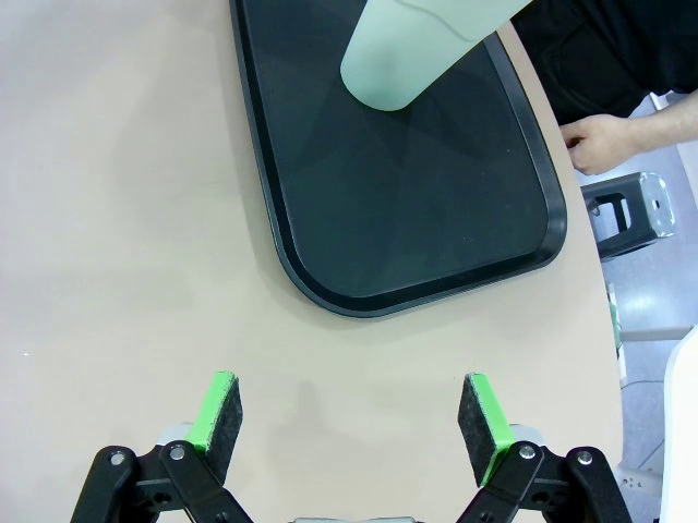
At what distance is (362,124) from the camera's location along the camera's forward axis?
0.950 ft

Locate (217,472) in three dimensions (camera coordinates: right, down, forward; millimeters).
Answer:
(-38, 59, 100)

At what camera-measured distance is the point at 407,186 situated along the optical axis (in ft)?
0.960

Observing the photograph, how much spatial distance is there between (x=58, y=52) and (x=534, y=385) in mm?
499

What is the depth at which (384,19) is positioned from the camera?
206mm

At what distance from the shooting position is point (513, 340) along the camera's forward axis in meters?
0.308

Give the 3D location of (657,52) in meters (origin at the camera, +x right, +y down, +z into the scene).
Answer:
(0.398, -0.283, 0.337)

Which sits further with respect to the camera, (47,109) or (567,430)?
(567,430)

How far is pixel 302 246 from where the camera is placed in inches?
10.29

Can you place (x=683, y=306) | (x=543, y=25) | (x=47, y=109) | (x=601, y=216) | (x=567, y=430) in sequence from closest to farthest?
(x=47, y=109) → (x=567, y=430) → (x=543, y=25) → (x=601, y=216) → (x=683, y=306)

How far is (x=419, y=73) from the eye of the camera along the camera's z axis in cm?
24.4

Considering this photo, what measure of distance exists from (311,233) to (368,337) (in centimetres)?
8.1

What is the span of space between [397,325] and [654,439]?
220.3cm

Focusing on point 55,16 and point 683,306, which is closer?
point 55,16

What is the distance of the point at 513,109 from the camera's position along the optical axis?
1.127 ft

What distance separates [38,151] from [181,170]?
11.9 centimetres

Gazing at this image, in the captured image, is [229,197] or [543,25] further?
[543,25]

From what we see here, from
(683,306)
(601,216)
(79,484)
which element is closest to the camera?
(79,484)

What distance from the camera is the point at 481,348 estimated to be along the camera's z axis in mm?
297

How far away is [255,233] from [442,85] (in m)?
0.213

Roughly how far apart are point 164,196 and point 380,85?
17.2 cm

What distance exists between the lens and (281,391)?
24.7cm

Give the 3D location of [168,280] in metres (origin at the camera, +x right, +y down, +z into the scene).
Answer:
(-0.117, 0.006, 0.235)
